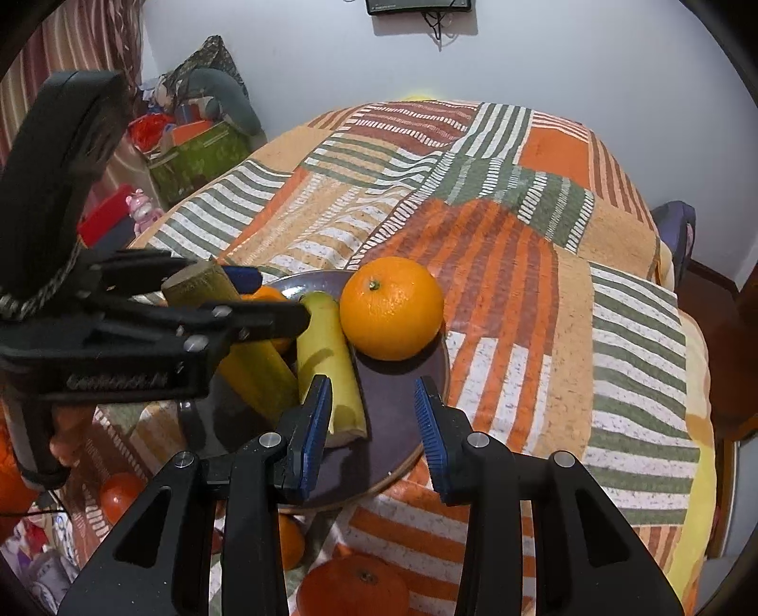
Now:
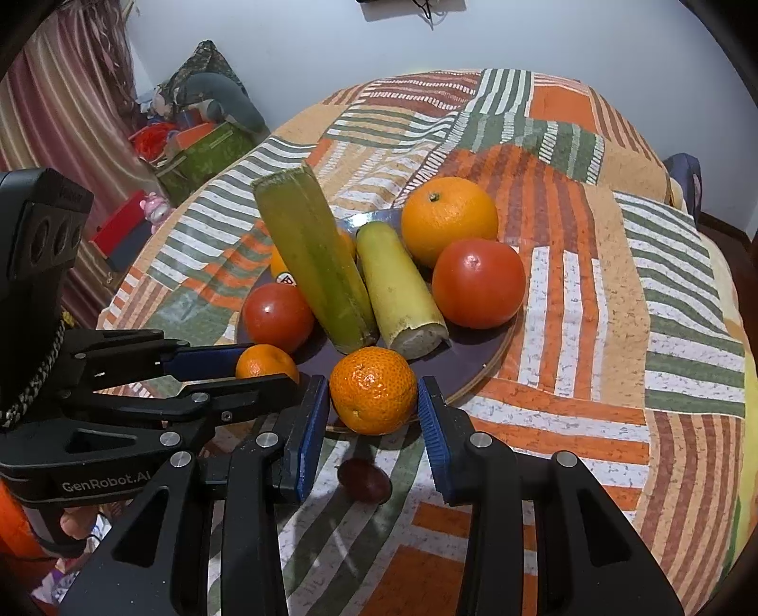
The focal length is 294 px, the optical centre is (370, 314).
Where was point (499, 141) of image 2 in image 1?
[478, 193]
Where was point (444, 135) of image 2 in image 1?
[422, 180]
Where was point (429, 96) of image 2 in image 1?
[417, 130]
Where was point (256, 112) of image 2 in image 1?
[254, 115]
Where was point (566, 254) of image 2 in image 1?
[516, 348]
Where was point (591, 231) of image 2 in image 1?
[552, 320]
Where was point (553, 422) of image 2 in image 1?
[454, 528]
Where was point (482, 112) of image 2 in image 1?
[468, 154]
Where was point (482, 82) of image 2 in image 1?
[476, 118]
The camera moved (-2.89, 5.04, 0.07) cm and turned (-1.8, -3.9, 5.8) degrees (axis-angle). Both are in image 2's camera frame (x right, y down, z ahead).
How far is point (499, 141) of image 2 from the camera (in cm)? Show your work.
In image 1: (478, 193)
Lens distortion: too large to triangulate
Depth by eye ≈ 30.7 cm
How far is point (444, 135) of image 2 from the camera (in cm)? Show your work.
In image 1: (422, 180)
Lens distortion: too large to triangulate
Depth by eye ≈ 32.9 cm
